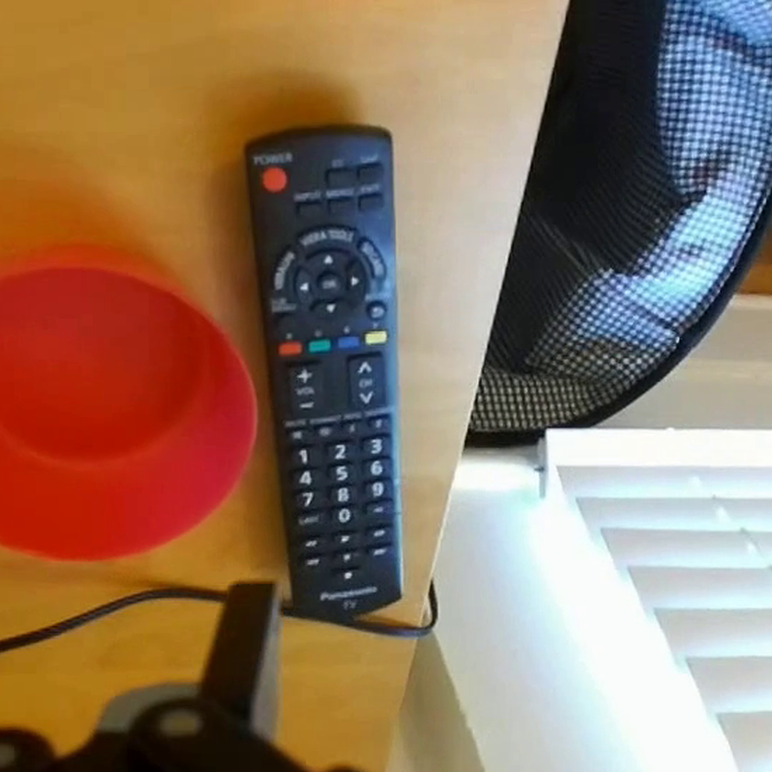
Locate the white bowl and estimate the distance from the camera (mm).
This image doesn't seem to have a white bowl in it.
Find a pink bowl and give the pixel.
[79, 409]
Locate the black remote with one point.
[334, 372]
